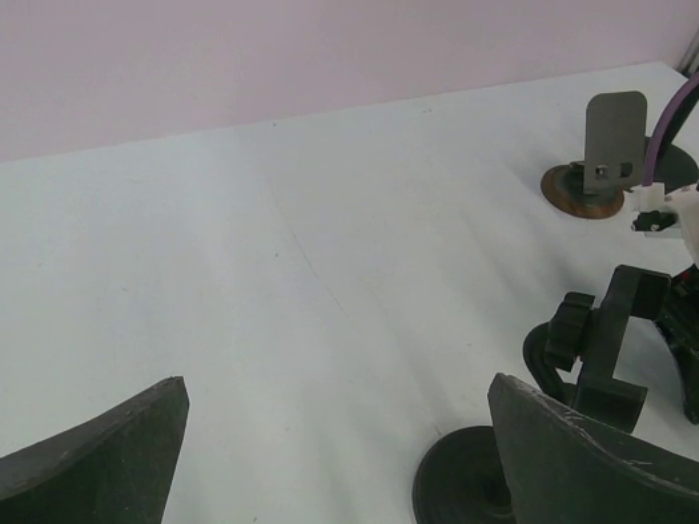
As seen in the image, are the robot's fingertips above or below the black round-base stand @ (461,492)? above
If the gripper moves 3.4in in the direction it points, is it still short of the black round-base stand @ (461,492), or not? no
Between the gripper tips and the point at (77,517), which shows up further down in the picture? the point at (77,517)
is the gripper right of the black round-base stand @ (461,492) no
